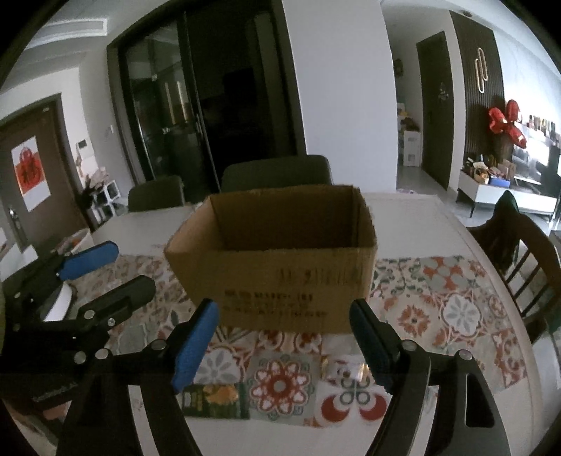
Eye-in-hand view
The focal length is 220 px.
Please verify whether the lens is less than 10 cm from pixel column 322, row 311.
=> no
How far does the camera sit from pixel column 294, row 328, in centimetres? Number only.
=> 27.3
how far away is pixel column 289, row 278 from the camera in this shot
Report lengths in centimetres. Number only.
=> 20.9
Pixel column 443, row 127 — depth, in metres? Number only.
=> 1.928
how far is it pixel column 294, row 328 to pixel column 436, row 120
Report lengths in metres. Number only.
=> 3.258
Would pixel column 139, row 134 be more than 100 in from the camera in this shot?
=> no
